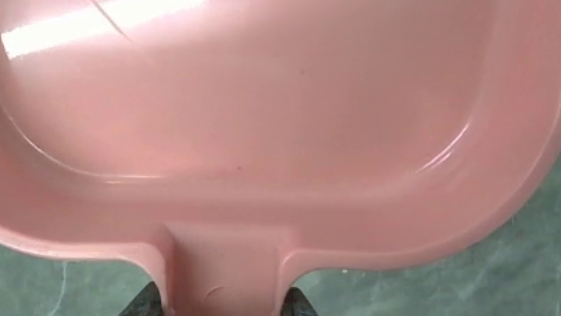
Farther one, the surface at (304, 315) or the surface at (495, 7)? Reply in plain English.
Comparing how far the surface at (304, 315) and the surface at (495, 7) are from the camera, the farther is the surface at (495, 7).
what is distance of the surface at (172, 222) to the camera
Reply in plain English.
The picture puts the surface at (172, 222) at a depth of 12.8cm.
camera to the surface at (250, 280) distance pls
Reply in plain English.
The scene depth at the surface at (250, 280) is 12.5cm.
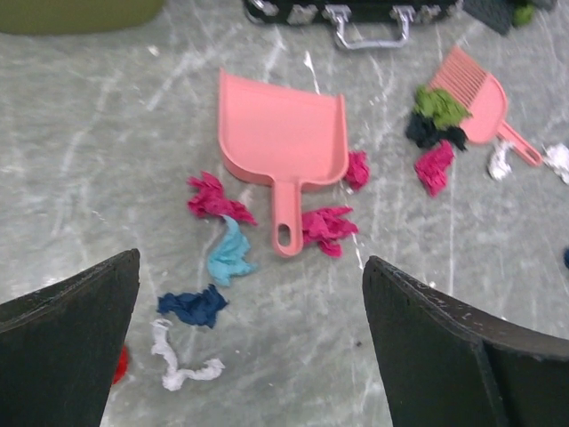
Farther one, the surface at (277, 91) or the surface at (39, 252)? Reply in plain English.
Comparing how far the surface at (277, 91) and the surface at (39, 252) are from the camera, the farther is the surface at (277, 91).
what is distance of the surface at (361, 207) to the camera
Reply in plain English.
The picture puts the surface at (361, 207) at a depth of 43.5cm.
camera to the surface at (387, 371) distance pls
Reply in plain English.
The scene depth at the surface at (387, 371) is 11.8cm.
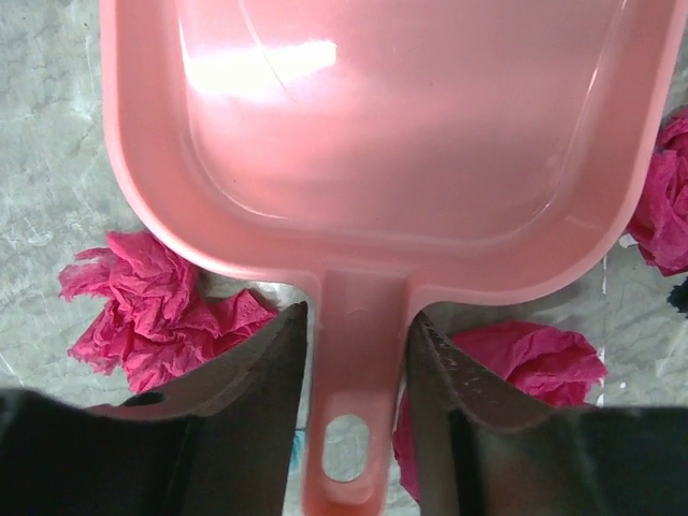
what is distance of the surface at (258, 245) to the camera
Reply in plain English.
The picture puts the surface at (258, 245) at a depth of 14.0cm.
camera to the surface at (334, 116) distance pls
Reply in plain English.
The scene depth at the surface at (334, 116) is 13.9cm.
